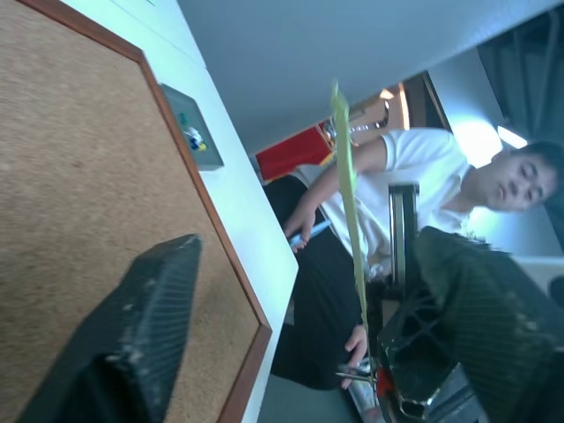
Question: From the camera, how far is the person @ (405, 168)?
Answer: 99.5 cm

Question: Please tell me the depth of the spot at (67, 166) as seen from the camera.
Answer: 17.1 cm

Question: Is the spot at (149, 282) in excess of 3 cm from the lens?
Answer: yep

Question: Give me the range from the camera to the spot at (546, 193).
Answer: 89.3 cm

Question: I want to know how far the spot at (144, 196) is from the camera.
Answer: 22.6 cm

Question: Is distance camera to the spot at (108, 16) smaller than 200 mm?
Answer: nope

